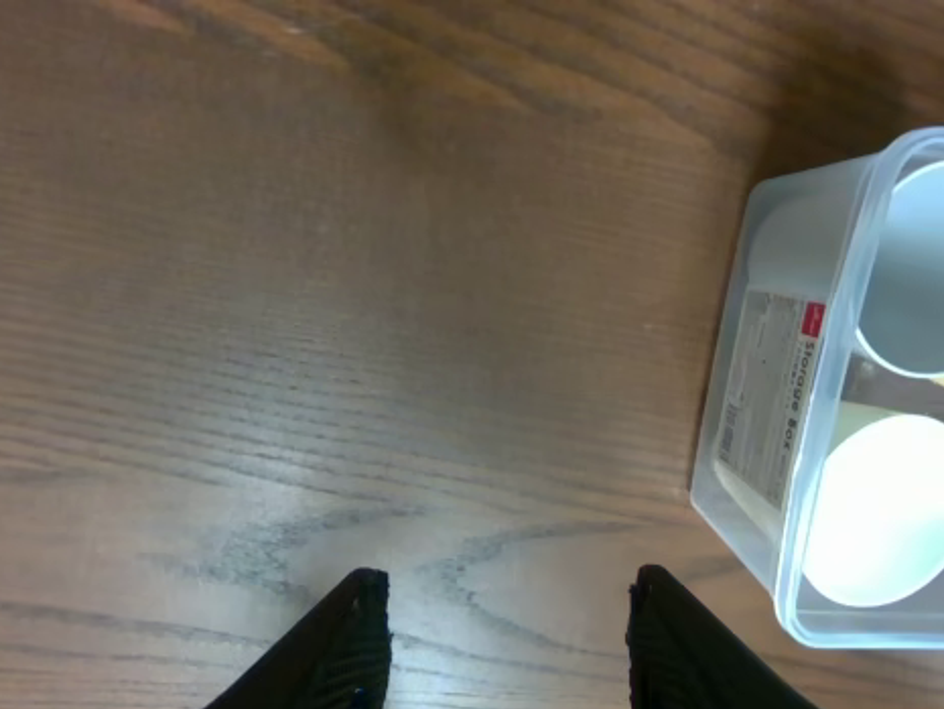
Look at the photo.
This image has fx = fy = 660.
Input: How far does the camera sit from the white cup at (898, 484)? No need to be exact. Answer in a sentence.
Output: In camera coordinates, the white cup at (898, 484) has a depth of 25 cm.
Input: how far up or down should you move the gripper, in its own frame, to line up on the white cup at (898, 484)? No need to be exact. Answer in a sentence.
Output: The up/down move of the end effector in its own frame that lines it up with the white cup at (898, 484) is 8 cm down.
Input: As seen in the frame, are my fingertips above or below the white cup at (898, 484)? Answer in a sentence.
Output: The fingertips appear below the white cup at (898, 484) in the frame.
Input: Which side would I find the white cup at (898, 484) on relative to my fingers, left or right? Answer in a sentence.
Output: The white cup at (898, 484) is positioned to the gripper's right.
